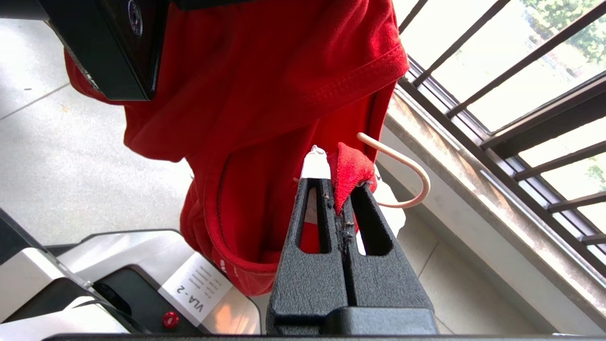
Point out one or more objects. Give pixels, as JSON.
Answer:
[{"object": "hanger", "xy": [425, 183]}]

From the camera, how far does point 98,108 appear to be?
3.204 ft
